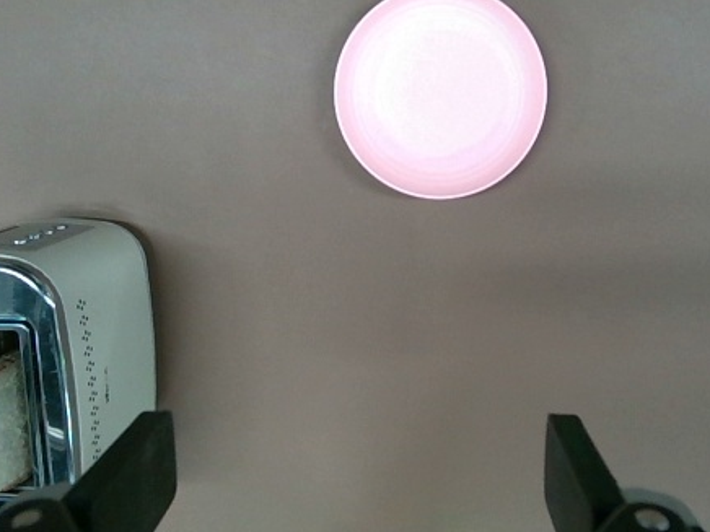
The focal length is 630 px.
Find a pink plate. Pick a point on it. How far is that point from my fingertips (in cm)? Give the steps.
Where the fingertips would meet: at (359, 452), depth ≈ 16.4 cm
Pink plate: at (438, 69), depth ≈ 61.3 cm
Ahead = object depth - fingertip depth = 61.3 - 16.4 = 44.9 cm
Right of the fingertips ≈ 4.9 cm
Down from the fingertips ≈ -20.3 cm
Total distance = √(ahead² + right² + down²) = √(44.9² + 4.9² + (-20.3)²) = 49.5 cm
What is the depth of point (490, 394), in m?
0.67
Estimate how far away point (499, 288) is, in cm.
65.0
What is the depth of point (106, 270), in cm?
55.6
